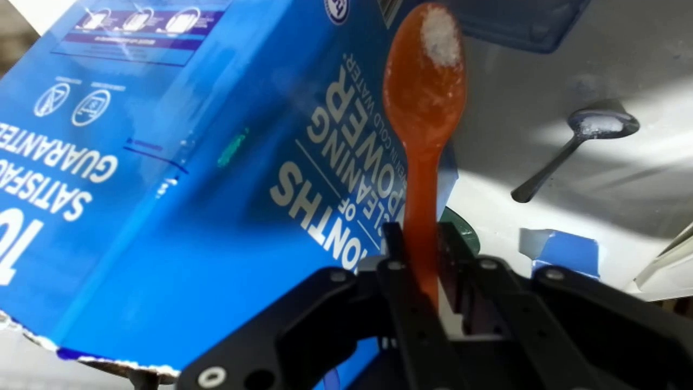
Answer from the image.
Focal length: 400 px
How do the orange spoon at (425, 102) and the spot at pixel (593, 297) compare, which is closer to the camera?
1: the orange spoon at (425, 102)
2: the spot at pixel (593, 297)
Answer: 2
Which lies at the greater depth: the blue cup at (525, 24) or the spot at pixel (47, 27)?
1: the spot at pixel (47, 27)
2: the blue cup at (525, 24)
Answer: 1
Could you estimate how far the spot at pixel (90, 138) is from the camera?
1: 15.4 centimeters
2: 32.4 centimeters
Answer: 1
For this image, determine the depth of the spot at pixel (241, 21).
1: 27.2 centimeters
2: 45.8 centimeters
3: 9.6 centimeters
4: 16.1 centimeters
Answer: 4
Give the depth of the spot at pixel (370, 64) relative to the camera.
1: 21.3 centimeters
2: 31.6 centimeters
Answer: 1
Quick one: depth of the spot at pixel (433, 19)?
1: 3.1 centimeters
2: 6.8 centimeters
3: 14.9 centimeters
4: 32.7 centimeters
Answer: 3
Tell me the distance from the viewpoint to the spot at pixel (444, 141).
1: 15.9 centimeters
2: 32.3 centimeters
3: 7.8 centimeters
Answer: 1
